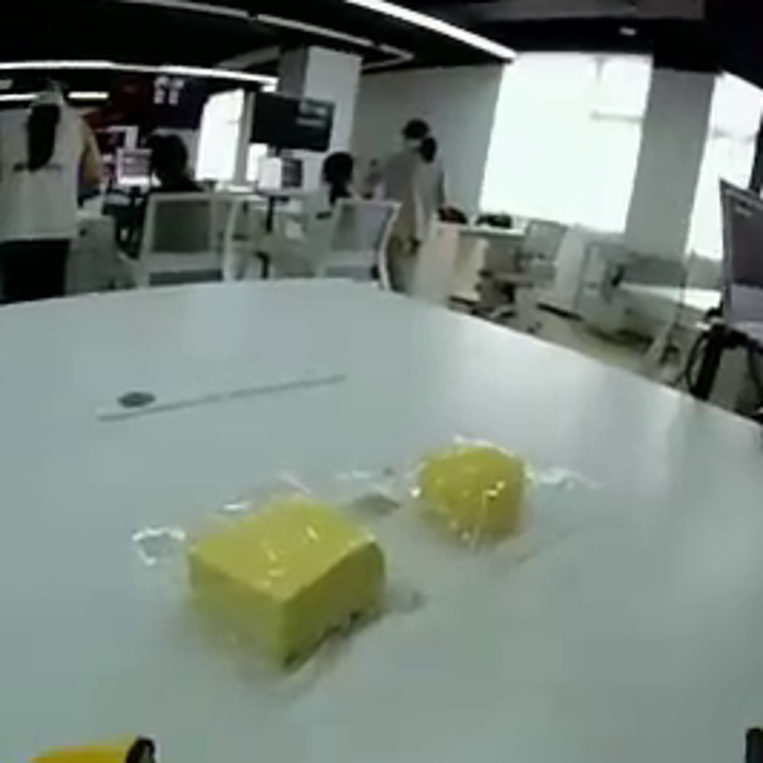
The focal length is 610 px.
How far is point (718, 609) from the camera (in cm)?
38.0
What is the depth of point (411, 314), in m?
1.07
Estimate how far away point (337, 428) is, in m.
0.56
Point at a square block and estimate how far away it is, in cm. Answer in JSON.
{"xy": [288, 577], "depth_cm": 28.5}
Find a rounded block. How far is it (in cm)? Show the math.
Position in the image: (471, 491)
Edges: (417, 491), (526, 491)
Size in pixels = 526 − 417 = 109 px
Physical size ≈ 7.8 cm
Distance = focal length × physical size / size in pixels = 610 × 7.8 / 109 = 43.7 cm
